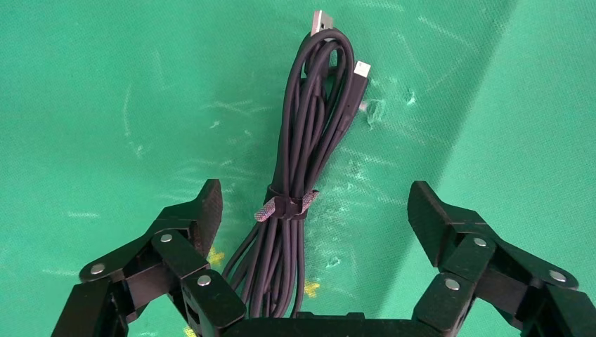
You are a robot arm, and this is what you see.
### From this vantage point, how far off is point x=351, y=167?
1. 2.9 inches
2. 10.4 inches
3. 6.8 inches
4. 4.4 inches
3

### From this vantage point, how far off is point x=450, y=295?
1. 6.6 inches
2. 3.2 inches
2

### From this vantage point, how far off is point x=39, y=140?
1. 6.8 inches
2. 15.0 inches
1

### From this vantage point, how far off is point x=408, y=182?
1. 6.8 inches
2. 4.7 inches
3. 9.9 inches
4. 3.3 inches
1

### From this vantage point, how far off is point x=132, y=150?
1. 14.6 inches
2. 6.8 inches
2

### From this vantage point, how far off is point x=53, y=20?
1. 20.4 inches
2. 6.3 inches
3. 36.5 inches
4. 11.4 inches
2

